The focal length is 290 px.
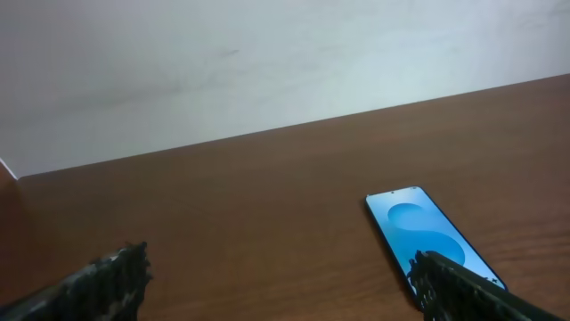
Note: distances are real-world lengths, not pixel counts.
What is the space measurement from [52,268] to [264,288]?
0.943 feet

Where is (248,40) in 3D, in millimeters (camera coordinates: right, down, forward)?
(-70, -230, 550)

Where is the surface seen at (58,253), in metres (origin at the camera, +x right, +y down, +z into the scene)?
(-0.311, 0.126, 0.391)

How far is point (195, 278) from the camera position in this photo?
314 millimetres

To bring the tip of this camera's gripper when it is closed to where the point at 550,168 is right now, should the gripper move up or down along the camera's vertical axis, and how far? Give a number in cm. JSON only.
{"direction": "up", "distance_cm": 2.5}

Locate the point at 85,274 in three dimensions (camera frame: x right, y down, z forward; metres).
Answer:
(-0.050, 0.028, 0.072)

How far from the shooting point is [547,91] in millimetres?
569

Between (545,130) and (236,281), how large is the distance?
0.512 m

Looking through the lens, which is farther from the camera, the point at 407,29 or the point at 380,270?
the point at 407,29

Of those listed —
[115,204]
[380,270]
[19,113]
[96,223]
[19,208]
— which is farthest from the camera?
[19,113]

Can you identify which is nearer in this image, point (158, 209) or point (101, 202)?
point (158, 209)

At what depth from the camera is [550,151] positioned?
0.403m

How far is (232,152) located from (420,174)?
1.105 ft

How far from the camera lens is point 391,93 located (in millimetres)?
620

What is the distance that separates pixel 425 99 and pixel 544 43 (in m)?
0.253

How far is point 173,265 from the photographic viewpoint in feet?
1.106

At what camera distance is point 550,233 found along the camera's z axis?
0.288 m

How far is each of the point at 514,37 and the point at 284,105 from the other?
0.485m

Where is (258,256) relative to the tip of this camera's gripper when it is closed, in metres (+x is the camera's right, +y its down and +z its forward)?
(-0.029, 0.074, 0.232)

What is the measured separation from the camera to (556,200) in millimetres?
324

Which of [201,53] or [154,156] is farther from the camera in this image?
[154,156]

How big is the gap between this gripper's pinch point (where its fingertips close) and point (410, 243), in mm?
246

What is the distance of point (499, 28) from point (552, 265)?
50.6cm

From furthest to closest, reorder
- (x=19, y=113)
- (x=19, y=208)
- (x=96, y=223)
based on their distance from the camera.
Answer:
(x=19, y=113) > (x=19, y=208) > (x=96, y=223)

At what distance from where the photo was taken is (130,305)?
0.286 ft

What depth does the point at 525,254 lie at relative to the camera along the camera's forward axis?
0.894 feet

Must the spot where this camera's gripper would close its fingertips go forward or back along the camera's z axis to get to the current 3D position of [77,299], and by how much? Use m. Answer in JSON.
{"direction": "back", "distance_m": 0.030}
